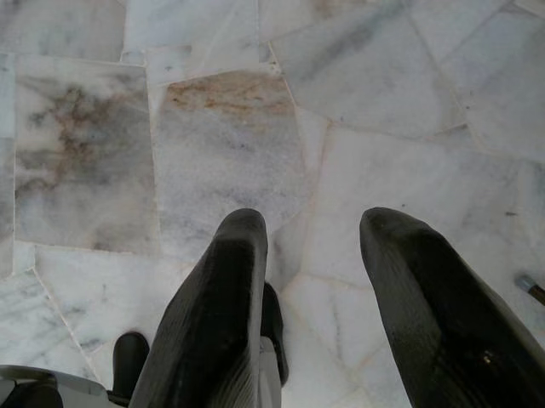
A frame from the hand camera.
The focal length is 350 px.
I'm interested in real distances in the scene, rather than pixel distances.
How far is the spot at pixel <394, 31> to the spot at pixel <306, 125>?
=> 30.1 centimeters
how about the spot at pixel <169, 215>, is it farther than 30 centimeters from the camera
Reply YES or NO.
=> YES
Which is closer: the spot at pixel <27, 239>, the spot at pixel <509, 318>?
=> The spot at pixel <509, 318>
The spot at pixel <524, 49> — depth?
=> 76.0 centimeters
From the camera, how far is the spot at pixel <394, 31>?
=> 76.1 centimeters
Guess how far the spot at pixel <56, 340> is from the lens.
=> 67.8 centimeters
What distance separates the spot at pixel <306, 125> from the camera?
=> 72.5 centimeters
